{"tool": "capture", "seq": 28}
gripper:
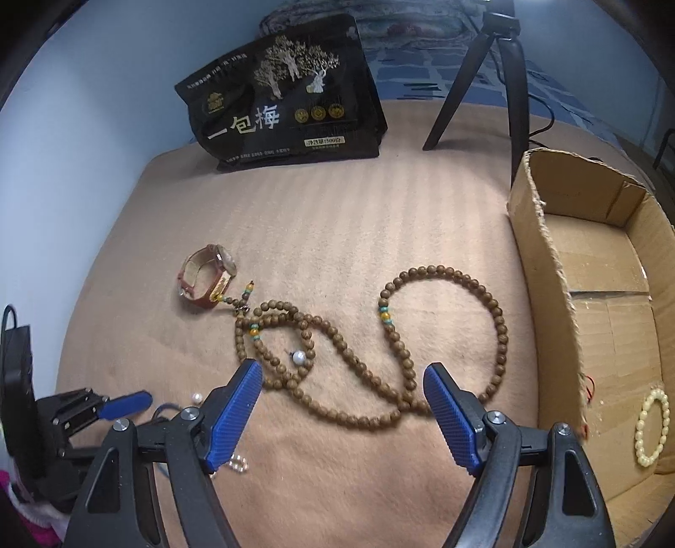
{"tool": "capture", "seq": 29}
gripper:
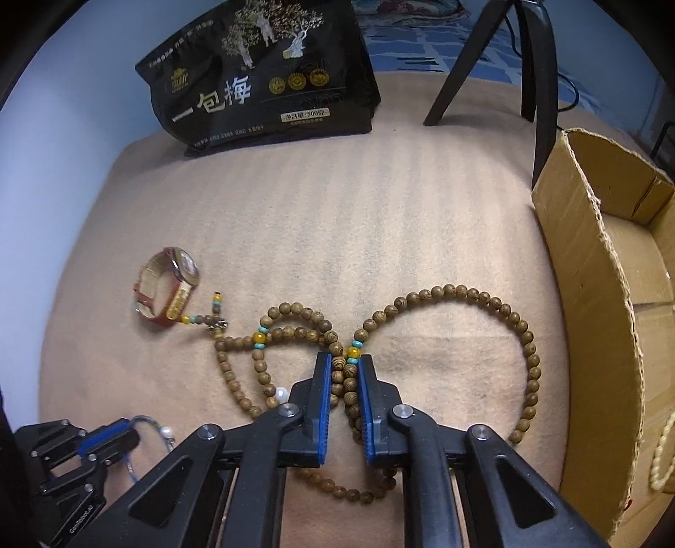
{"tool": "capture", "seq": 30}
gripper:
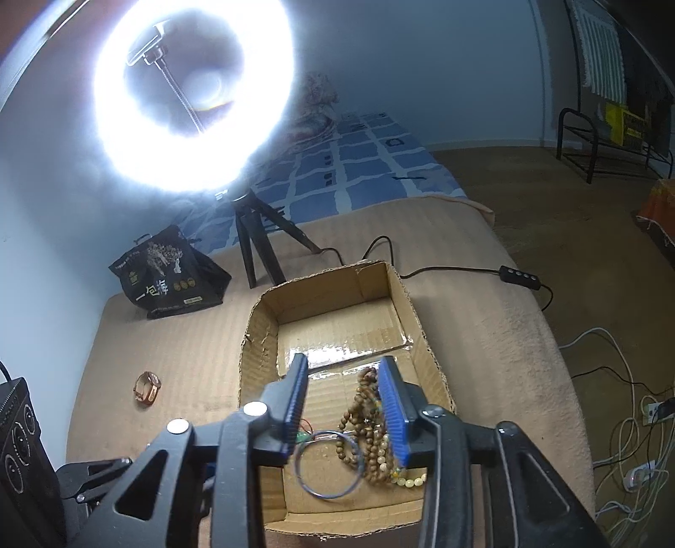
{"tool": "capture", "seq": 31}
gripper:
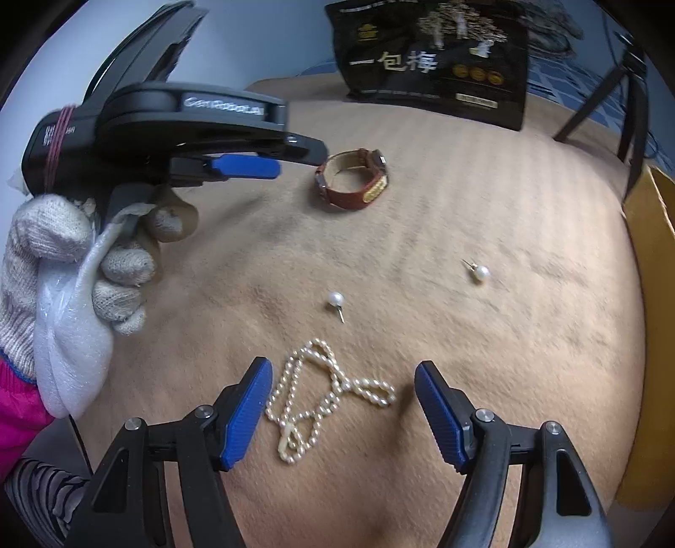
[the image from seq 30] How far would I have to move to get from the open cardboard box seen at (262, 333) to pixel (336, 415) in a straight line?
Roughly 5 inches in a straight line.
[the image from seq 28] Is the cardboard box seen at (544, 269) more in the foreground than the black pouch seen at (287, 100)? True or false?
true
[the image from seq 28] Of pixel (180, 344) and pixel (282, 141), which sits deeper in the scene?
Pixel (282, 141) sits farther back.
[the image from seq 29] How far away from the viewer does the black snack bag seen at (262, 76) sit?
The black snack bag seen at (262, 76) sits about 6 inches away.
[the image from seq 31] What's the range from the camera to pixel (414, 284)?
Around 6 inches.
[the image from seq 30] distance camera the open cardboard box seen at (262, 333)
Close to 12 inches.
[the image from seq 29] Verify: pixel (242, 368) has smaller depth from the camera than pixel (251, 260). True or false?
true
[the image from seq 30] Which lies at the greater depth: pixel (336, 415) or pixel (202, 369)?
It would be pixel (202, 369).
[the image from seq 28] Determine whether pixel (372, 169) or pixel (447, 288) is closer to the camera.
It looks like pixel (447, 288) is nearer.
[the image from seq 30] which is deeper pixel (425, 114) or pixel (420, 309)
Pixel (425, 114), I'd say.
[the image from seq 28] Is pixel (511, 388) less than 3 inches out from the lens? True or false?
false
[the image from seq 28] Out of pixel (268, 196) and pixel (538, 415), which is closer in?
Pixel (538, 415) sits closer.
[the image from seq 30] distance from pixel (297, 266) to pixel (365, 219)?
Estimated: 6 inches.
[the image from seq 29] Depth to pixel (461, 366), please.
It's 4 inches away.
